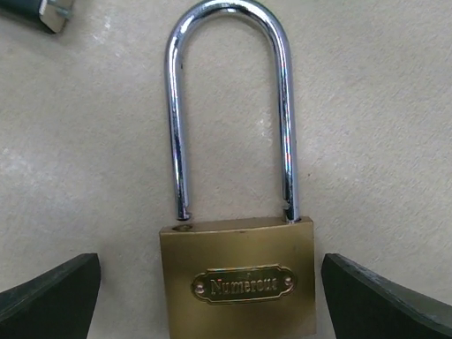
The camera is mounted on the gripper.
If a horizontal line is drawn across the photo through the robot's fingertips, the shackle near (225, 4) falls above it.
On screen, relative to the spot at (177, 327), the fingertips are higher.
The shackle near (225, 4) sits 4 inches from the gripper's fingertips.
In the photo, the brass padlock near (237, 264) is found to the right of the gripper.
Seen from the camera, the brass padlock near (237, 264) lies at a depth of 5 inches.
